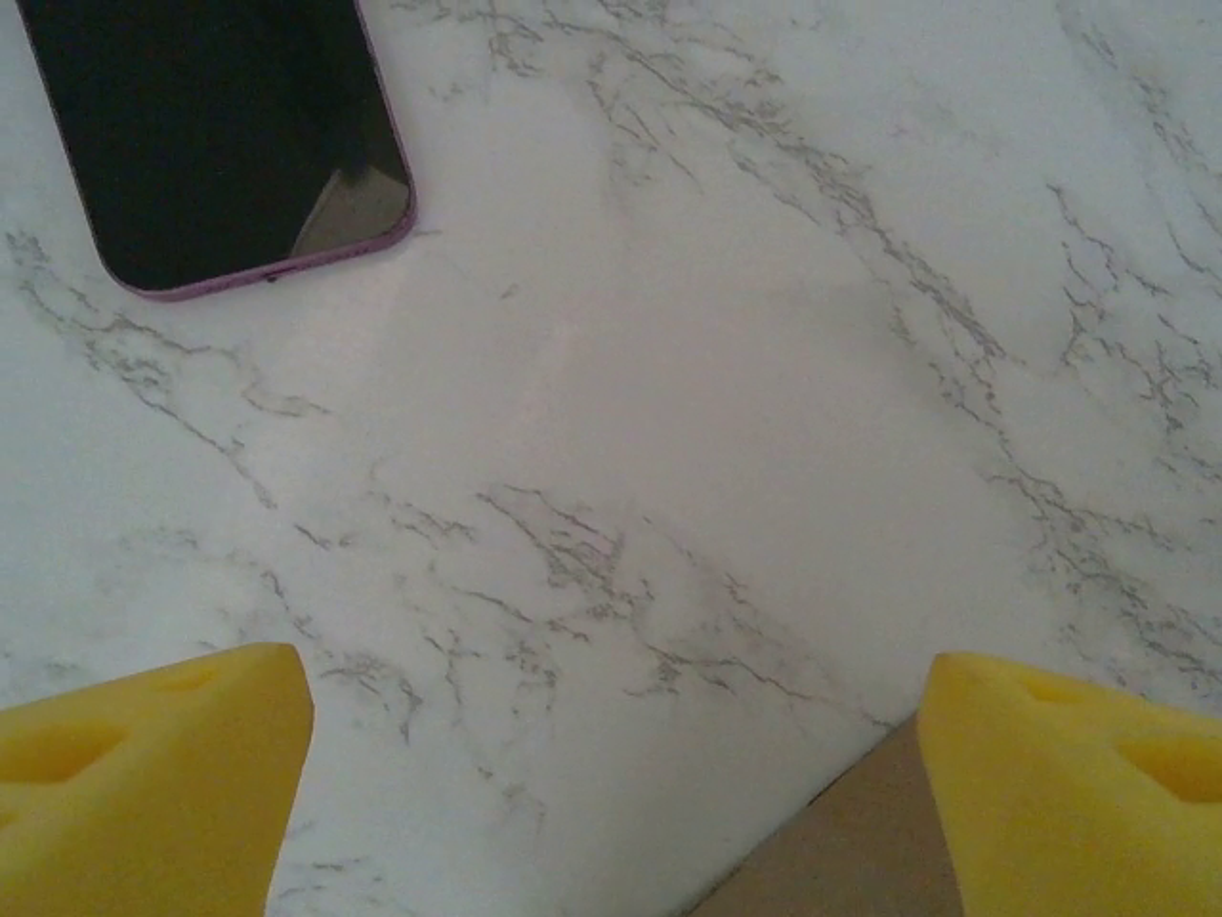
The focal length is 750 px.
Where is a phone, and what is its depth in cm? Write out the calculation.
Location: (210, 134)
Endpoints: (69, 161), (380, 75)
Size in pixels = sqrt((380 - 69)^2 + (161 - 75)^2) = 323 px
Actual size: about 7.1 cm
Distance from the camera = focal length * actual size / size in pixels = 750 * 7.1 / 323 = 16.5 cm
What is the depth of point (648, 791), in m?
0.185
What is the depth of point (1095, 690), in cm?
8.0
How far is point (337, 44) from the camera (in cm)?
17.5
